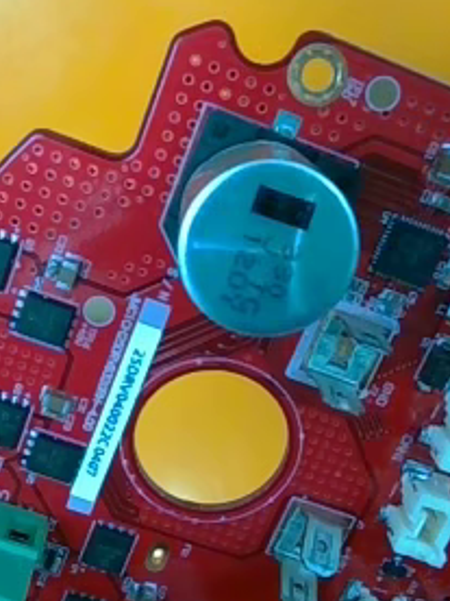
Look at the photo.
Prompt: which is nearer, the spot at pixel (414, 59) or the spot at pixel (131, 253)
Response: the spot at pixel (131, 253)

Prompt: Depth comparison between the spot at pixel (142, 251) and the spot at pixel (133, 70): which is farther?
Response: the spot at pixel (133, 70)

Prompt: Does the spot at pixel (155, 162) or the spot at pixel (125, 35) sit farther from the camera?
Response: the spot at pixel (125, 35)

